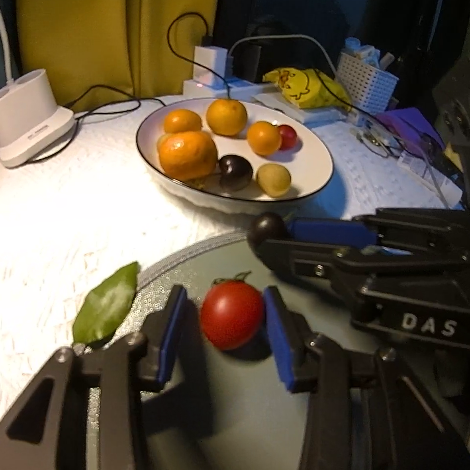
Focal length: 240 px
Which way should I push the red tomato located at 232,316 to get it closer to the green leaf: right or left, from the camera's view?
Left.
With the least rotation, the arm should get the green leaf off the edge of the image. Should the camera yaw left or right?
Right.
